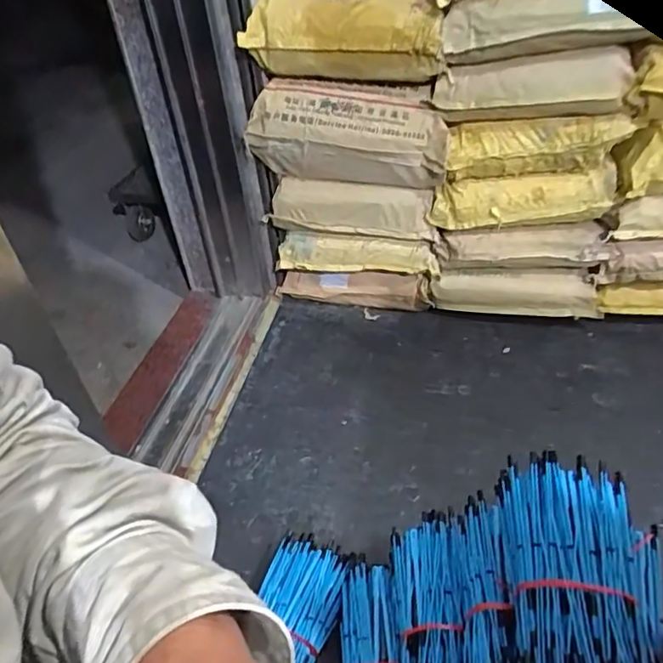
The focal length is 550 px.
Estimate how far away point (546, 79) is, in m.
1.16
